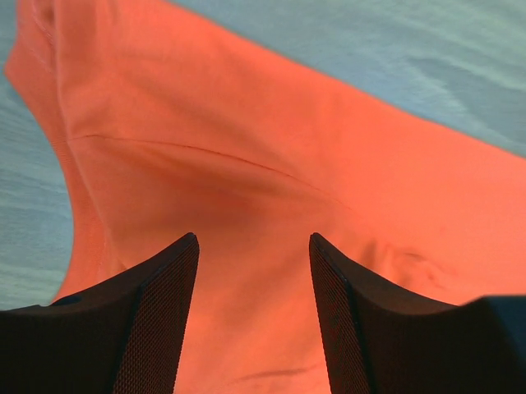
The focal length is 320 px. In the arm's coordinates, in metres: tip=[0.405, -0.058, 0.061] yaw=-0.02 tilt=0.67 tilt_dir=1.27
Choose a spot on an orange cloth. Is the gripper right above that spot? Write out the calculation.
Orange cloth: at (183, 129)
Going straight down, the gripper lands at: (240, 212)
Offset right in the image: about -0.028 m
Offset up in the image: about 0.048 m
Image right, in the arm's axes = (cos(yaw), sin(yaw)) = (cos(-0.02), sin(-0.02)) = (1.000, -0.020)
Image up, in the arm's axes = (-sin(yaw), cos(yaw)) = (0.020, 1.000)
Move = offset right * image right + offset up * image up = -0.028 * (1.000, -0.020) + 0.048 * (0.020, 1.000) = (-0.027, 0.049) m
New position = tip + move = (0.405, -0.058) + (-0.027, 0.049) = (0.378, -0.009) m
Length of the move = sqrt((-0.027)^2 + 0.049^2) = 0.056 m
Lined up (within 0.02 m)? 0.056 >= 0.02, so no
